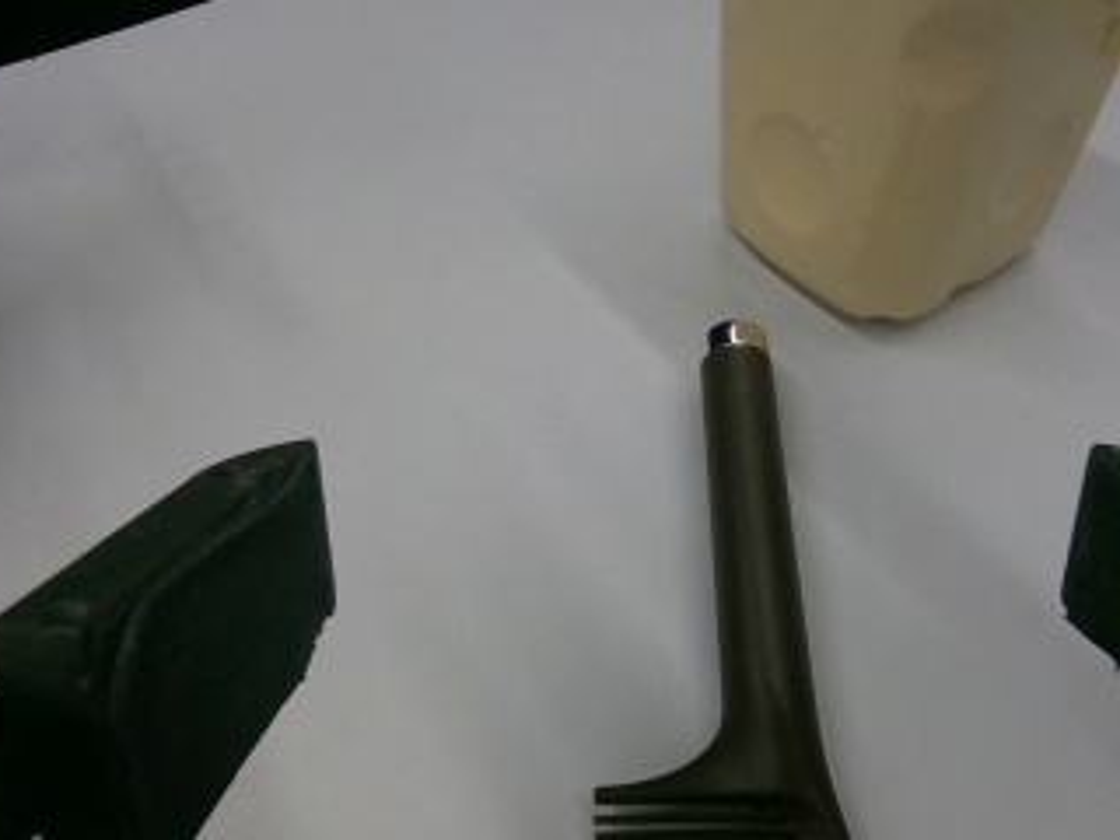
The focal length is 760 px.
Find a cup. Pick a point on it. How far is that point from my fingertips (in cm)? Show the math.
Where the fingertips would meet: at (692, 463), depth ~ 11.2 cm
Cup: at (915, 141), depth ~ 16.8 cm
Ahead = object depth - fingertip depth = 16.8 - 11.2 = 5.6 cm
Right of the fingertips ~ 5.4 cm
Down from the fingertips ~ -6.8 cm
Total distance = sqrt(ahead**2 + right**2 + down**2) = sqrt(5.6**2 + 5.4**2 + (-6.8)**2) = 10.3 cm
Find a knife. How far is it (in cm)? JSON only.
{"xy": [747, 526], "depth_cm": 16.9}
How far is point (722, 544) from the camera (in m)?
0.17
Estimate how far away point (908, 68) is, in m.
0.16
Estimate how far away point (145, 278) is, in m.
0.27
